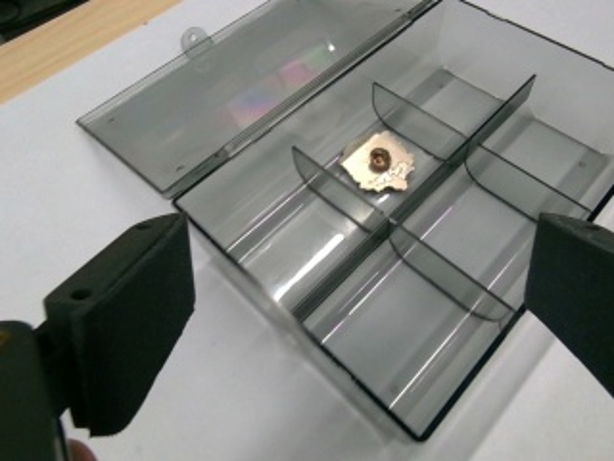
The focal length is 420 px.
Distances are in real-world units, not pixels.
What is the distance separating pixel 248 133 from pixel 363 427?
128 millimetres

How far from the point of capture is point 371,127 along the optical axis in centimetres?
23.2

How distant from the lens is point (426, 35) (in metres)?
0.229

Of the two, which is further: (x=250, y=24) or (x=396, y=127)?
(x=250, y=24)

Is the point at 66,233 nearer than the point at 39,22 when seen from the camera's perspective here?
Yes

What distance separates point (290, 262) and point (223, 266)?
0.105 feet

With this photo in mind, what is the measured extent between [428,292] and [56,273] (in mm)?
176

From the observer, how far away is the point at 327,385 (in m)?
0.168

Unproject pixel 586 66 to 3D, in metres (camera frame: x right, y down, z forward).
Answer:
(0.132, -0.078, 0.189)

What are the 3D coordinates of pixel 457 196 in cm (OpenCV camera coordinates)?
(7.6, -1.7, 20.5)

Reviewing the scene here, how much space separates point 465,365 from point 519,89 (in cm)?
13.9

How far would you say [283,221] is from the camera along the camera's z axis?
0.679 feet

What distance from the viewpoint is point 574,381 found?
15.9 cm

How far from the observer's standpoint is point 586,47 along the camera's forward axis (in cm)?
25.0

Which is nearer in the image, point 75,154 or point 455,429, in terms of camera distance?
point 455,429

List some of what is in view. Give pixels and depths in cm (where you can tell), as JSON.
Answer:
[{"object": "dividers", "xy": [421, 120], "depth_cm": 20.9}, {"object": "smoked clear plastic organizer box", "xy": [536, 87]}]

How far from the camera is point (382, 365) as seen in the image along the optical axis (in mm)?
168

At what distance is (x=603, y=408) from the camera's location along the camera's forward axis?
0.502ft
